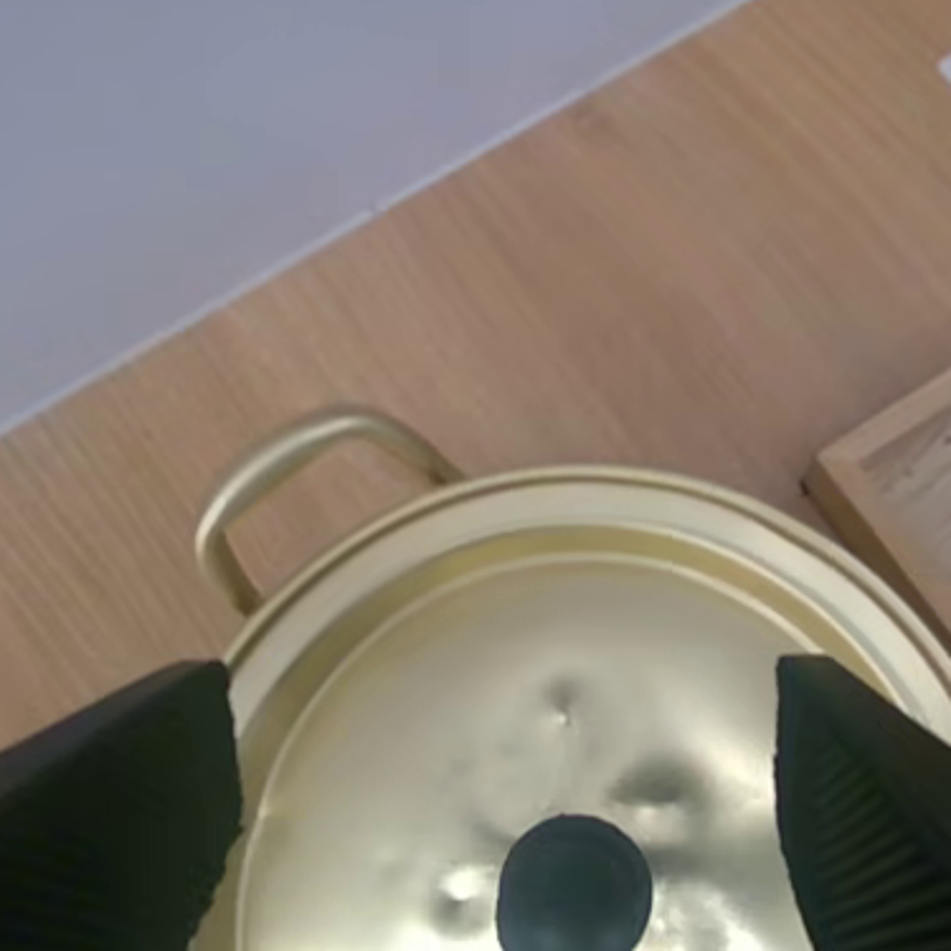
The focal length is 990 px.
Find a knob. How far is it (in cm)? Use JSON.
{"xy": [571, 906], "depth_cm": 15.9}
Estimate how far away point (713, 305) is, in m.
0.302
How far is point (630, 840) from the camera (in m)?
0.181
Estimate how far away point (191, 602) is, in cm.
28.0
